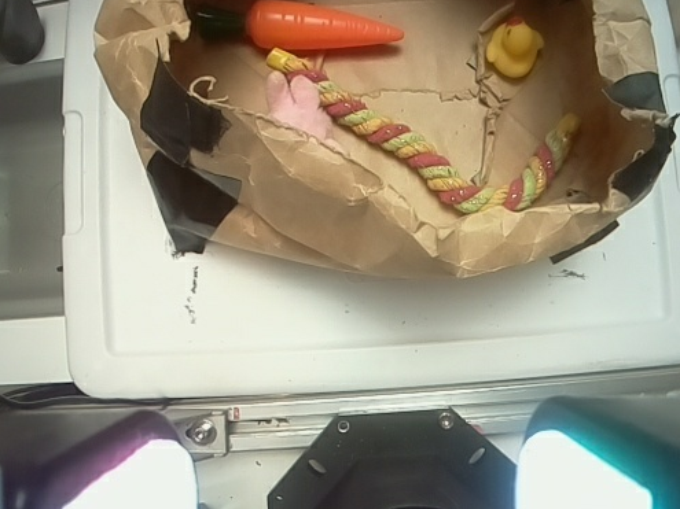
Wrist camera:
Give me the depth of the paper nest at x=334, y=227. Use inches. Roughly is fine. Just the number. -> 8
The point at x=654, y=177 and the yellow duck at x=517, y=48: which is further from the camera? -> yellow duck at x=517, y=48
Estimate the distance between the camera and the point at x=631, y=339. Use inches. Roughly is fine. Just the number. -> 11
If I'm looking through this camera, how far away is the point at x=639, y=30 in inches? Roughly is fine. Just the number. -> 7
